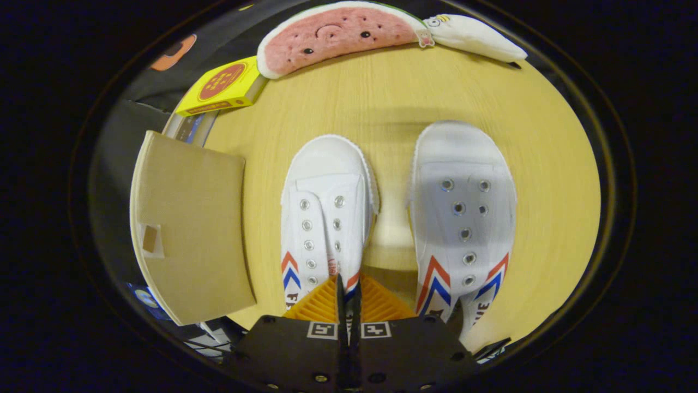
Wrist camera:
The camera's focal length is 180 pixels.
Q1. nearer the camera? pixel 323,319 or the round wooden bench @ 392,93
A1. Pixel 323,319, I think.

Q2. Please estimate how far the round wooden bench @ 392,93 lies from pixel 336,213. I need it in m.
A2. They're about 0.176 m apart.

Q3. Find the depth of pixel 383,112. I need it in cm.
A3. Its depth is about 17.1 cm.

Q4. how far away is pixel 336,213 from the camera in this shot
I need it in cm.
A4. Its depth is about 13.4 cm.

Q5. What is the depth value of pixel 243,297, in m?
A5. It's about 0.180 m away.

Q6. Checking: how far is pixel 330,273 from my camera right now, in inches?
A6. I'd estimate 5.2 in.

